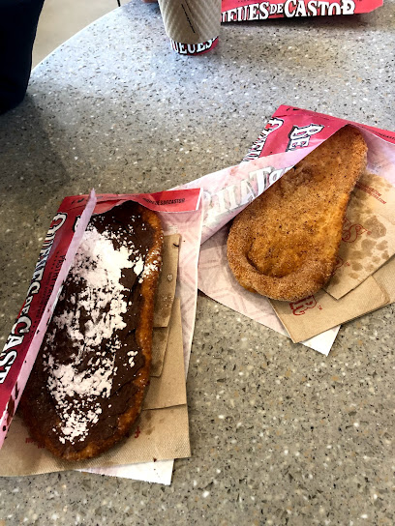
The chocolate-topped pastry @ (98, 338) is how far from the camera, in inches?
It's about 20.1 inches away.
